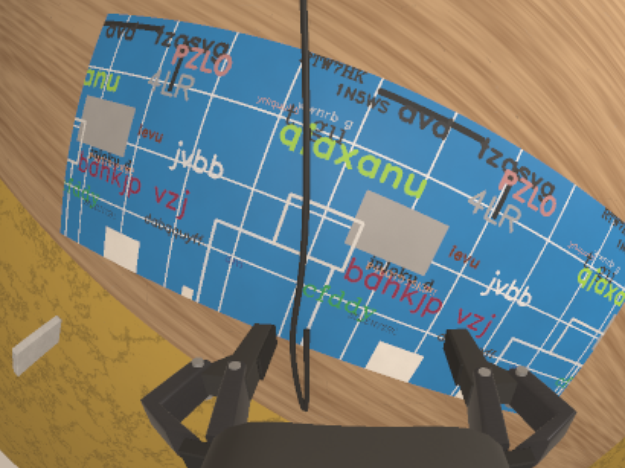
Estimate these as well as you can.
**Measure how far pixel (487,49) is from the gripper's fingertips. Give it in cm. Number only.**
21

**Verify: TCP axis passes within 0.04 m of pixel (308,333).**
No.

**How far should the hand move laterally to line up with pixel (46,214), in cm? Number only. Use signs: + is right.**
-32

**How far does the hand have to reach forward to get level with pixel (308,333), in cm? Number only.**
11

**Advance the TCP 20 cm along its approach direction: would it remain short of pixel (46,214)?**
No.

